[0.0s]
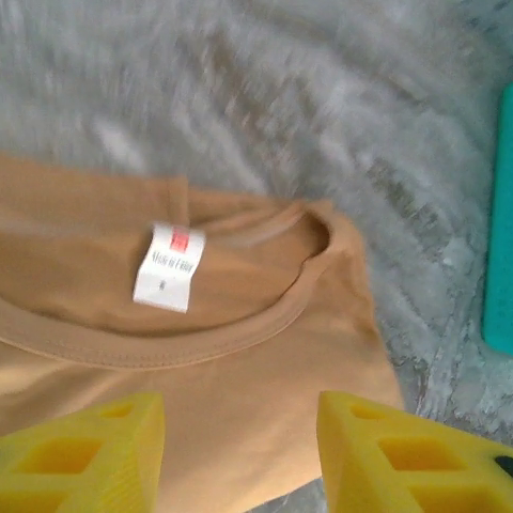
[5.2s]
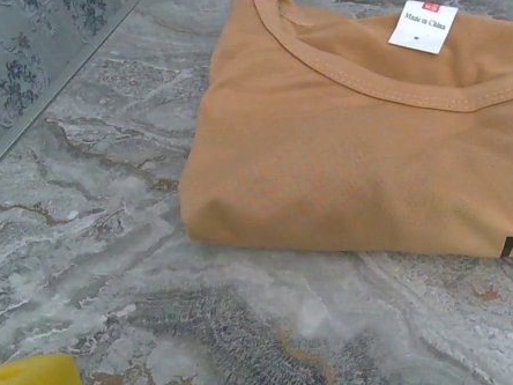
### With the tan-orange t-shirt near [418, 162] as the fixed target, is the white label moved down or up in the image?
down

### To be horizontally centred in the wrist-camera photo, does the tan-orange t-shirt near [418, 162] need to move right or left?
left

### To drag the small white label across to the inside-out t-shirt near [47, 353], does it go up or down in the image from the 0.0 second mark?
down

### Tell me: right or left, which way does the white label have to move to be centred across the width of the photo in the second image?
left

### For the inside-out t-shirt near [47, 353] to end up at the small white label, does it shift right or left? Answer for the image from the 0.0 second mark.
right

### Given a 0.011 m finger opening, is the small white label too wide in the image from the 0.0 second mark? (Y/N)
Y

